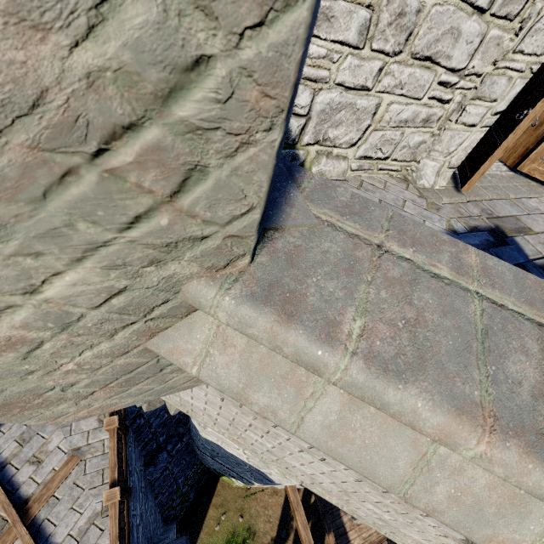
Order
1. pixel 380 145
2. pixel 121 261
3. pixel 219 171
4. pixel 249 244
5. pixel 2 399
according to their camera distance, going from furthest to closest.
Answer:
1. pixel 380 145
2. pixel 2 399
3. pixel 249 244
4. pixel 121 261
5. pixel 219 171

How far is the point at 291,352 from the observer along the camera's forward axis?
0.88m

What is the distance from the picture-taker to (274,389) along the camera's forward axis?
41.3 inches

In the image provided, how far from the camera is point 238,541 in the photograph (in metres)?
12.8

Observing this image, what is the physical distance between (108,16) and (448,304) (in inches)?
49.7

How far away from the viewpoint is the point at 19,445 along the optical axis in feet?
18.9

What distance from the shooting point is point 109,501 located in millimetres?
4676

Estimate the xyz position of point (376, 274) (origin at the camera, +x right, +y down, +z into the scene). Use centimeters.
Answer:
(42, 1, 110)

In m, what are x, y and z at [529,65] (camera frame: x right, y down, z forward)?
(2.74, -2.19, 2.89)

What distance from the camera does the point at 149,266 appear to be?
0.78 meters

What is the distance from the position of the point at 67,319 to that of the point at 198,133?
719 mm

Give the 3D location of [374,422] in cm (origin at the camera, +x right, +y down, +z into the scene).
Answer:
(37, 55, 99)

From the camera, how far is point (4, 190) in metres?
0.50

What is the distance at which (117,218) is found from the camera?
0.63 meters

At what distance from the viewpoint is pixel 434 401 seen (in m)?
0.82

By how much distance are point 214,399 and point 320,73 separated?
9.77ft

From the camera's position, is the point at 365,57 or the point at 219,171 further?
the point at 365,57

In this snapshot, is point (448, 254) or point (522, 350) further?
point (448, 254)

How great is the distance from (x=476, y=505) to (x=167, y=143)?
1478 millimetres

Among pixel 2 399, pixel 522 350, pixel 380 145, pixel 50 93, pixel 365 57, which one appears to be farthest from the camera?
pixel 380 145

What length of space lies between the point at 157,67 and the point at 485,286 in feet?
4.68

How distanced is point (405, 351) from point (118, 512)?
20.7 ft
